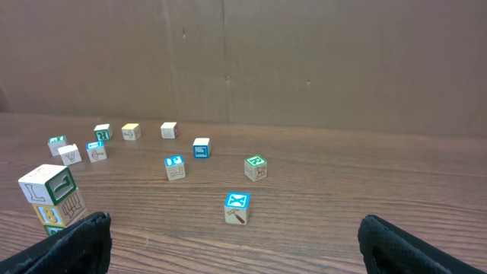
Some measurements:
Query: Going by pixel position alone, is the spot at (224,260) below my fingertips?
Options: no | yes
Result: yes
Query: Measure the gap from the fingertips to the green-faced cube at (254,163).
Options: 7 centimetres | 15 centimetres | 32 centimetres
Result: 32 centimetres
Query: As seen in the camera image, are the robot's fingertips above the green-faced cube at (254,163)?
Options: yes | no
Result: no
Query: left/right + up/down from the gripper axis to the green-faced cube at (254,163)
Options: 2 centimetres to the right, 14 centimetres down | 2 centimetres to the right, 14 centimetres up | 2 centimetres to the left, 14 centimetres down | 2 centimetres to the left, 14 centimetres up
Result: 2 centimetres to the right, 14 centimetres down
